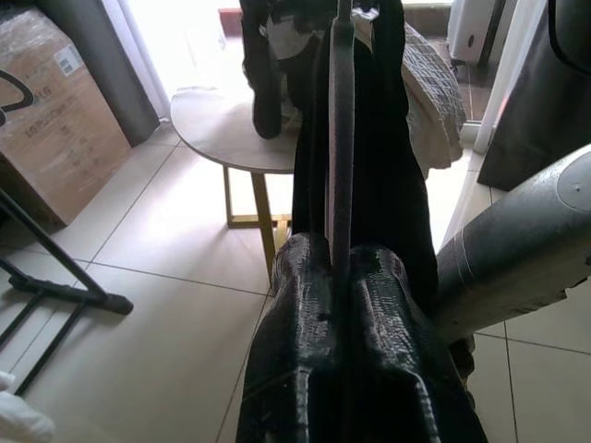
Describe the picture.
A black gripper reaches over a pale tiled floor toward a round table, with a cardboard box to the left and a thick grey tube to the right.
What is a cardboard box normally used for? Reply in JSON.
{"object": "cardboard box", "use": "packing, storing or shipping things"}
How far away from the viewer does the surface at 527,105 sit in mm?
926
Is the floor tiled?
Yes, it's tiled.
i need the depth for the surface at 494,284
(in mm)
305
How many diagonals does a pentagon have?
A pentagon has five diagonals.
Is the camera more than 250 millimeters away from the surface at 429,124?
yes
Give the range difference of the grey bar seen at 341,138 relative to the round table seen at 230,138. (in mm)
-573
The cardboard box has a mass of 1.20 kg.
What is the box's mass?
The box's mass is 1.20 kg.
